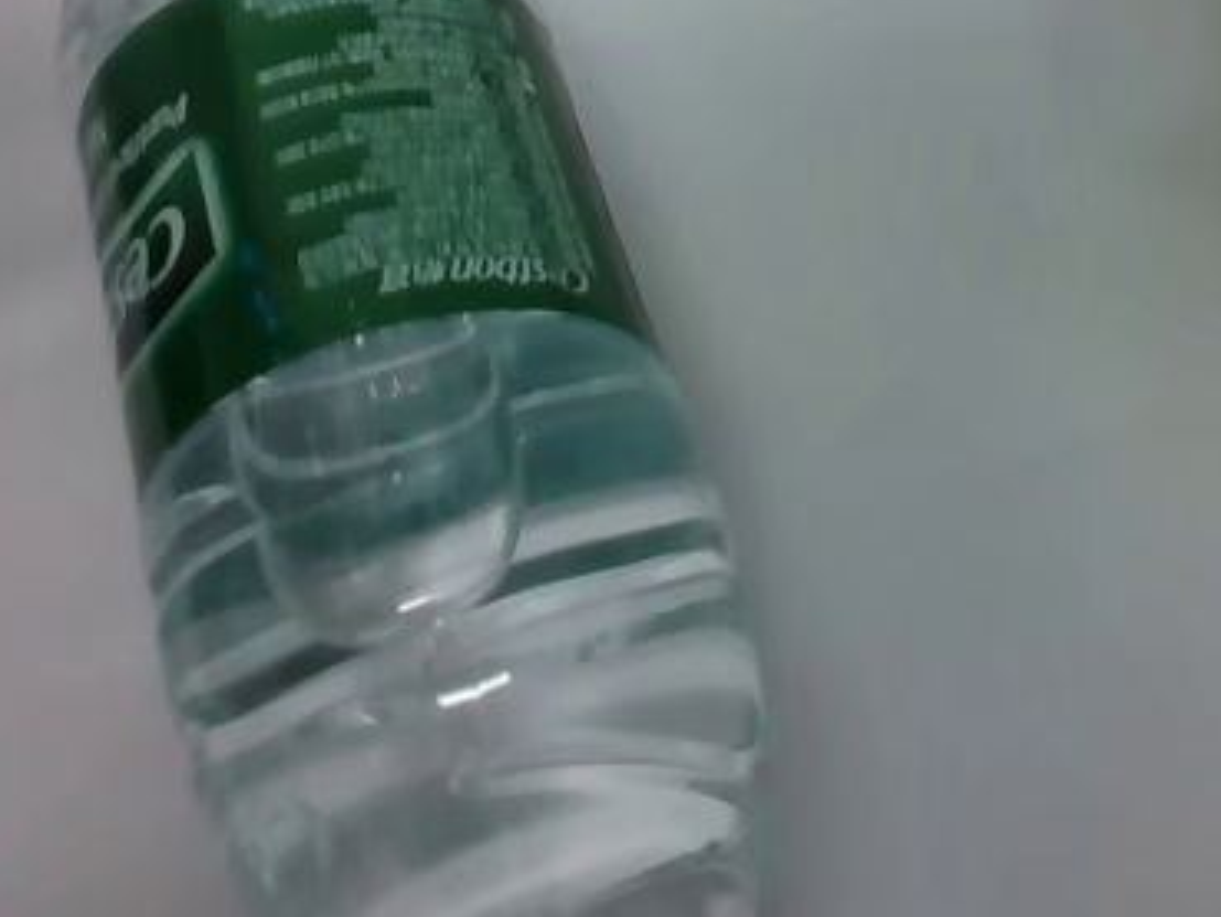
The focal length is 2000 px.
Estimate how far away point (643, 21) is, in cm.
29.8
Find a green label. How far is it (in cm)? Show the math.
Position in the image: (378, 157)
Edges: (97, 250), (570, 121)
Size in the image = √((570 - 97)² + (250 - 121)²) = 490 px
Actual size ≈ 5.5 cm
Depth = focal length · actual size / size in the image = 2000 · 5.5 / 490 = 22.4 cm
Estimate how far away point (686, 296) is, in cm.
27.0
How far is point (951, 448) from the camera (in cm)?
25.5
